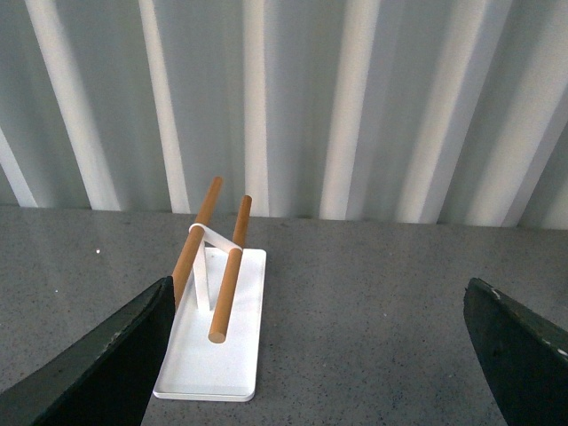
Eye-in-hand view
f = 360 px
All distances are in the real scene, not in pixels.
Prompt: The point at (452, 137) is how far from the point at (248, 129)?
Response: 13.5 in

Prompt: How far is the point at (242, 90) from me, looking through this camera?
Response: 22.5 in

Prompt: quick q: the point at (248, 129) under 10 in from the cam? (Y/N)
Response: N

Prompt: Give the 3D distance separating the point at (242, 90) and the point at (69, 41).
Response: 10.1 in

Prompt: How far is the point at (151, 202) from me, looking through this camera?
Response: 28.2 in

Prompt: Estimate how far from the lens the point at (69, 41) is.
Response: 20.0 in

Prompt: Quick check: how far is the point at (151, 202) from the point at (438, 74)?
Response: 22.5 in

Prompt: Estimate depth: the point at (438, 74).
Response: 21.8 in

